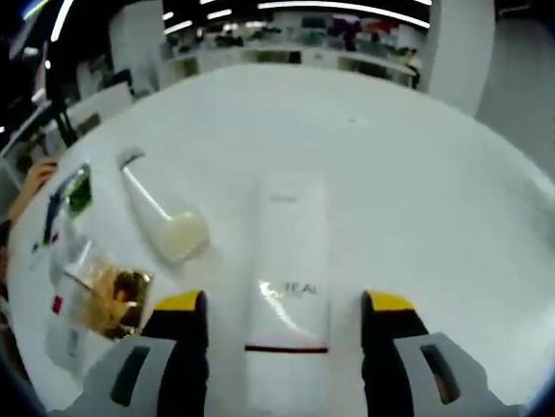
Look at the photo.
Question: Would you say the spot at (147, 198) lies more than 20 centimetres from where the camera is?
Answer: no

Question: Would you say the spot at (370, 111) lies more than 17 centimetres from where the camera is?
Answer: yes

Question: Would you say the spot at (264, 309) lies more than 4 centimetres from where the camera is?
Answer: yes

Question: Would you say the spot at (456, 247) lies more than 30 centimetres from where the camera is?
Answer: no

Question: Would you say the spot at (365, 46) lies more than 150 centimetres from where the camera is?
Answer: yes

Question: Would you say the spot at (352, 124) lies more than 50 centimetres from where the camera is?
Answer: no

